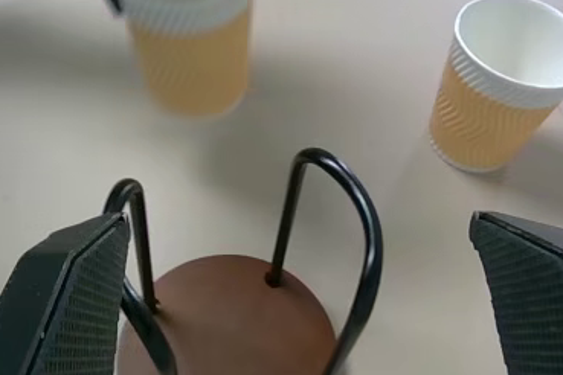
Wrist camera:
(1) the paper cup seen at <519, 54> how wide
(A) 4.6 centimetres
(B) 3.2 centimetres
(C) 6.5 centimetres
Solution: C
